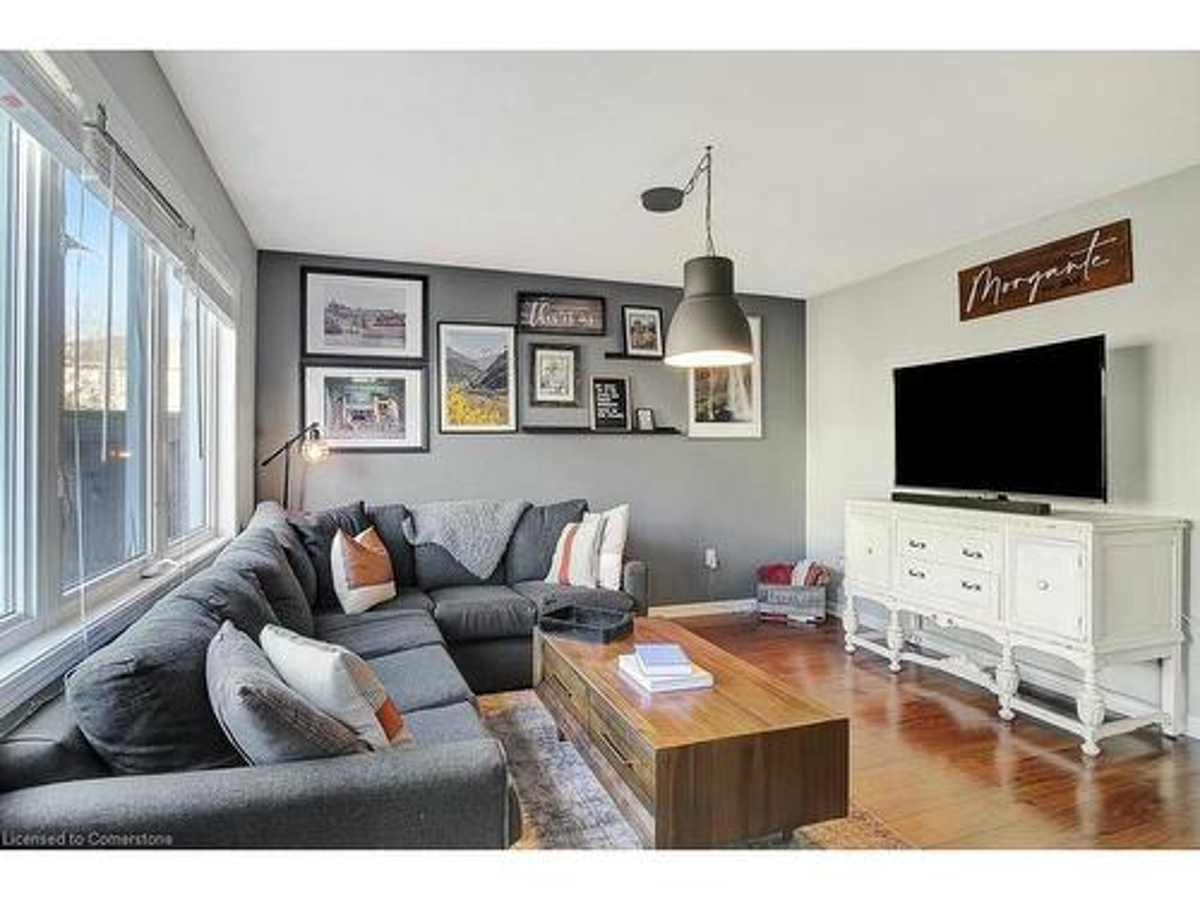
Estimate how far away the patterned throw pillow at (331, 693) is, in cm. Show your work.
Edge pixels: (260, 630), (405, 733)
Real size ≈ 39.0 cm
Apparent size = √((405 − 260)² + (733 − 630)²) = 178 px
Focal length ≈ 640 px
Depth = focal length × real size ÷ apparent size = 640 × 39.0 ÷ 178 = 140.2 cm
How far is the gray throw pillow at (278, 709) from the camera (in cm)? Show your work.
Edge pixels: (222, 624), (366, 751)
Real size ≈ 36.1 cm
Apparent size = √((366 − 222)² + (751 − 624)²) = 192 px
Depth = focal length × real size ÷ apparent size = 640 × 36.1 ÷ 192 = 120.3 cm
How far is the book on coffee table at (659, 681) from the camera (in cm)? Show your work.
Edge pixels: (618, 670), (713, 684)
Real size ≈ 29.7 cm
Apparent size = √((713 − 618)² + (684 − 670)²) = 96 px
Depth = focal length × real size ÷ apparent size = 640 × 29.7 ÷ 96 = 198.0 cm
